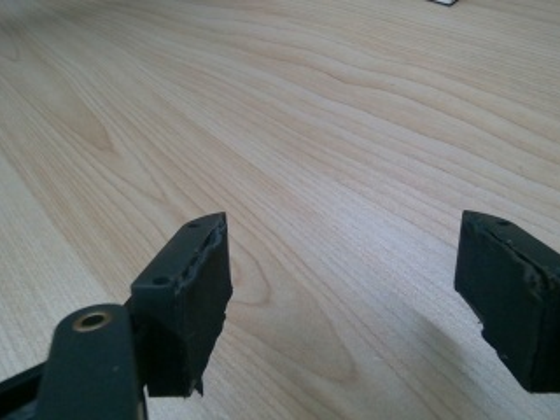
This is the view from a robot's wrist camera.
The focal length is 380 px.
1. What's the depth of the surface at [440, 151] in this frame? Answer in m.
approx. 0.157m
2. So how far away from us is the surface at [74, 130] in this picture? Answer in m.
approx. 0.211m
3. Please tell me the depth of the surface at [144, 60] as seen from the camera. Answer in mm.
approx. 247mm
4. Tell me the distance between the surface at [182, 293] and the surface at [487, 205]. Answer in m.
approx. 0.119m
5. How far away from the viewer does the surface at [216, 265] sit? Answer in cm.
approx. 8.4cm
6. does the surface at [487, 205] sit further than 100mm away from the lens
yes
